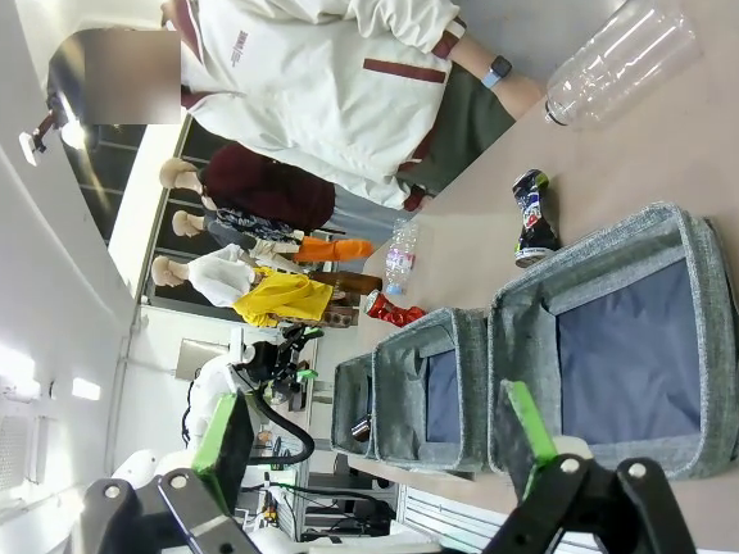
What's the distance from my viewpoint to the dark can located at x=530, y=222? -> 57.4 centimeters
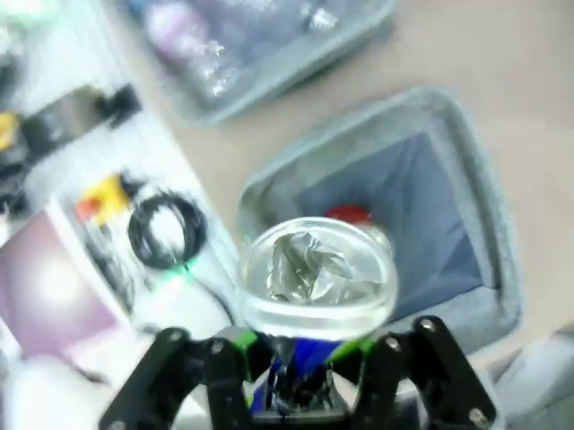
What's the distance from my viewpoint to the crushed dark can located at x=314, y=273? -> 13.0 centimeters
